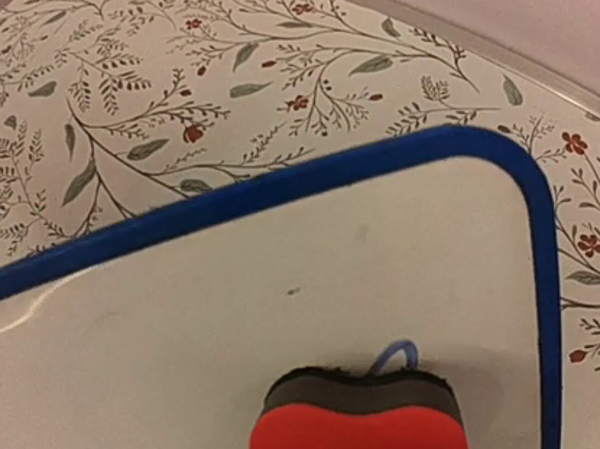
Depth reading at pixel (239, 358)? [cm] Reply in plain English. Looking through the camera, pixel (239, 358) is about 9.1 cm away.
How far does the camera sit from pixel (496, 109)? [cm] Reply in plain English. Pixel (496, 109) is at a depth of 30.6 cm.
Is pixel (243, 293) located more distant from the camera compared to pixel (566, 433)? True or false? False.
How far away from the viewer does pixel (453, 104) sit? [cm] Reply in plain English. The distance between the lens and pixel (453, 104) is 31.2 cm.
